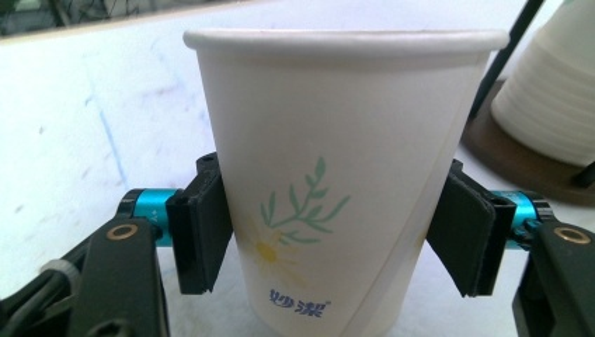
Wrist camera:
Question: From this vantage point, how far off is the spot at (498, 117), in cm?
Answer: about 18.0 cm

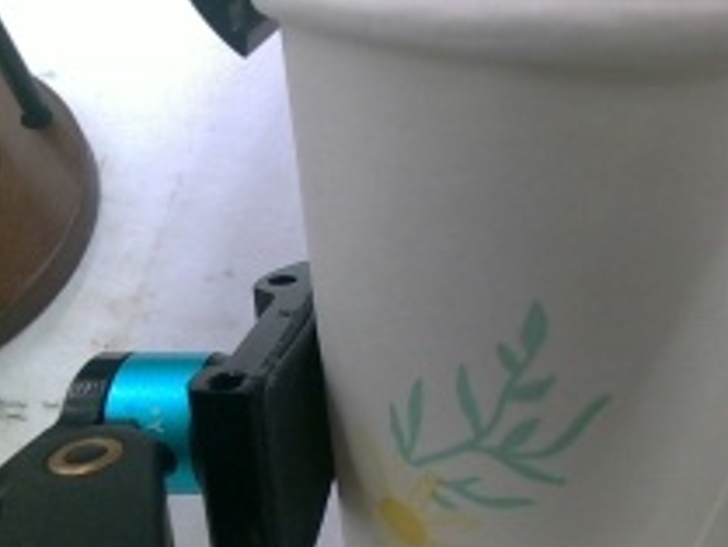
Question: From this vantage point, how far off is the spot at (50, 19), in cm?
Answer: about 26.7 cm

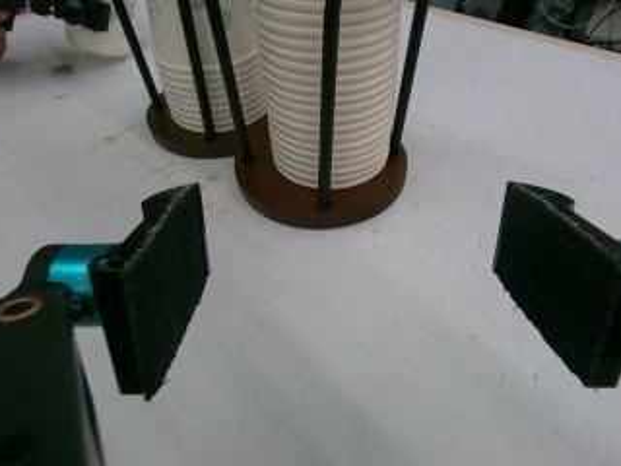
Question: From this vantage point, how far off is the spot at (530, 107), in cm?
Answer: about 31.8 cm

